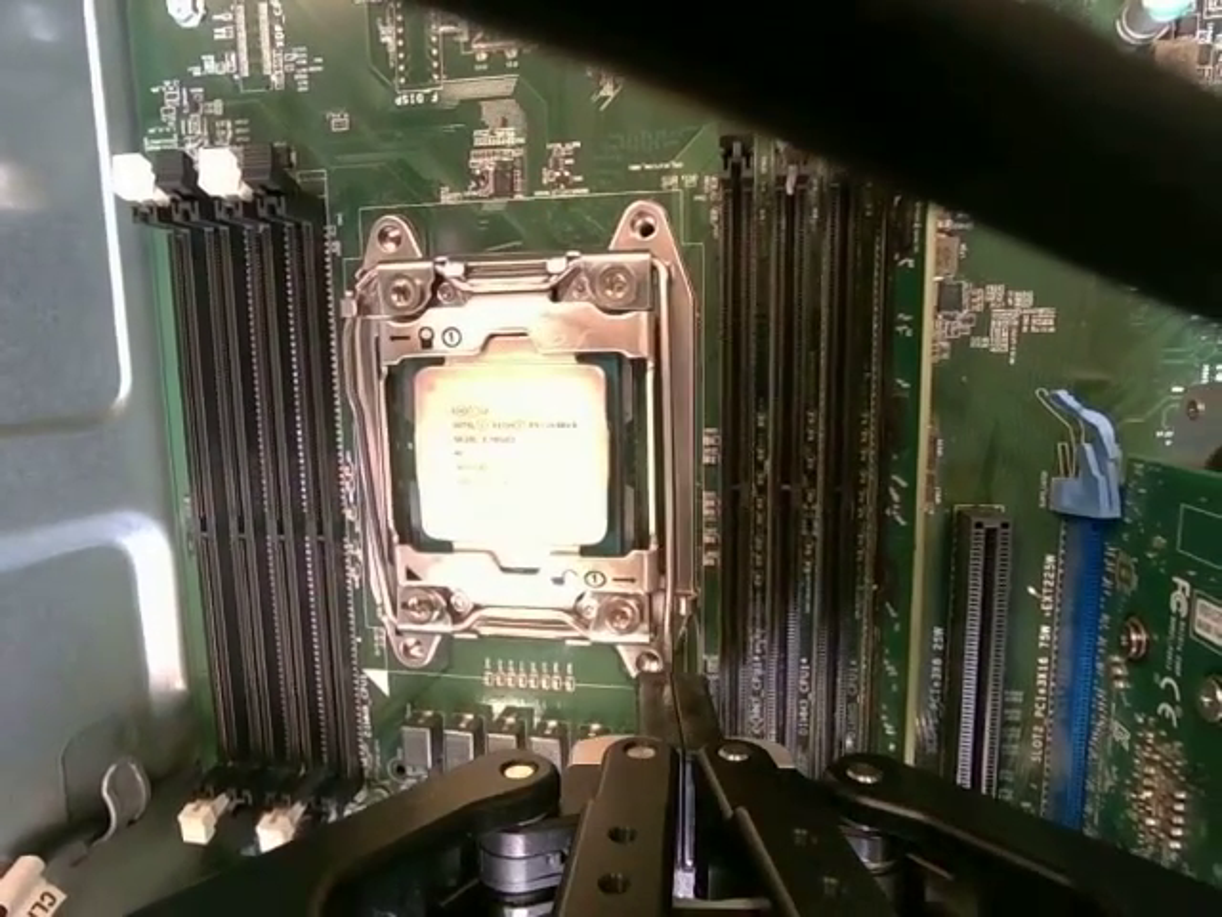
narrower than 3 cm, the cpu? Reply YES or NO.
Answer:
NO
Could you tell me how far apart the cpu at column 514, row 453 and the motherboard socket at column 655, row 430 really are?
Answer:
3.0 cm
